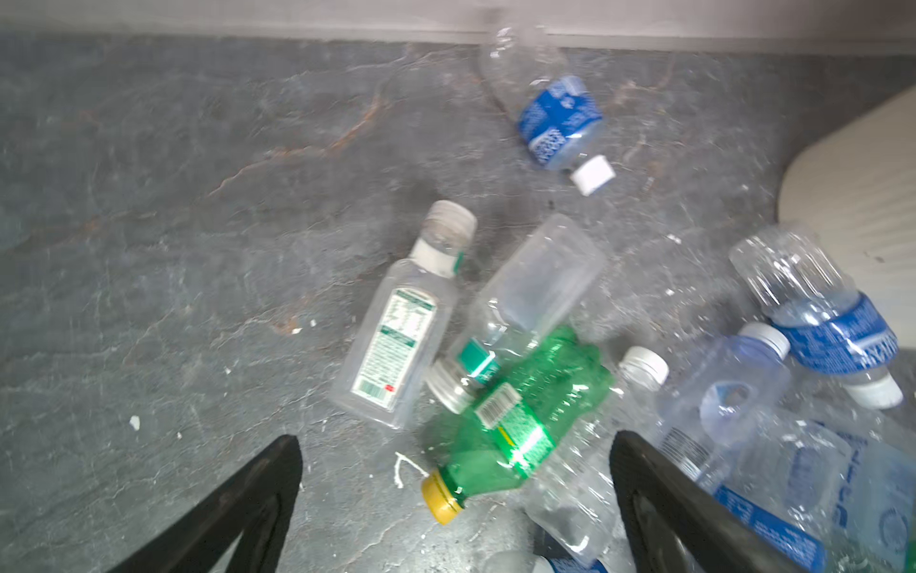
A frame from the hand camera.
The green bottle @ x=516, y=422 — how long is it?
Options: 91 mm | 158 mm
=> 158 mm
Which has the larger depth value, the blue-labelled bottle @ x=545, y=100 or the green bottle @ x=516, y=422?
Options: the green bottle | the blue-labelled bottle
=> the blue-labelled bottle
